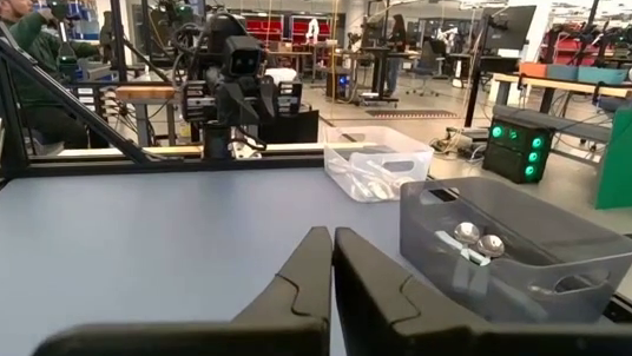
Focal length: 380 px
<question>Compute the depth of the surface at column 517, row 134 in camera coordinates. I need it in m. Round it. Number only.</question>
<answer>3.3</answer>
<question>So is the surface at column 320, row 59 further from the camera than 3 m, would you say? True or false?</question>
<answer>true</answer>
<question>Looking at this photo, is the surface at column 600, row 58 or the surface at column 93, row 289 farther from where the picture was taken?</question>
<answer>surface at column 600, row 58</answer>
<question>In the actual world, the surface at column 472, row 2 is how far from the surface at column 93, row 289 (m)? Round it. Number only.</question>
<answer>5.2</answer>
